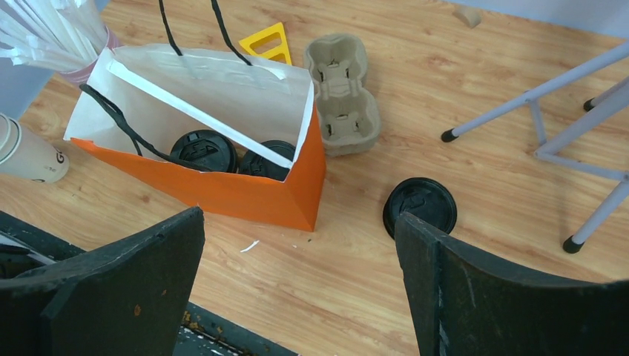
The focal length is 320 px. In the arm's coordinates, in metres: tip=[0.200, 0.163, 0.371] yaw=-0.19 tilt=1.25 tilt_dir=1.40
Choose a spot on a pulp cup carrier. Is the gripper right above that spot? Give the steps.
Pulp cup carrier: pixel (340, 96)
Spot straight below the gripper: (328, 273)
Offset right in the picture: about 0.026 m
Offset up in the picture: about 0.264 m
Picture right, in the arm's axes = (cos(yaw), sin(yaw)) = (cos(-0.19), sin(-0.19)) = (0.982, -0.189)
Picture up, in the arm's axes = (-sin(yaw), cos(yaw)) = (0.189, 0.982)
Move = offset right * picture right + offset up * picture up = 0.026 * (0.982, -0.189) + 0.264 * (0.189, 0.982) = (0.075, 0.254) m
Target = tip + move = (0.200, 0.163) + (0.075, 0.254) = (0.275, 0.417) m
Length of the move = sqrt(0.075^2 + 0.254^2) = 0.265 m
Lined up (within 0.02 m)? 0.265 >= 0.02, so no
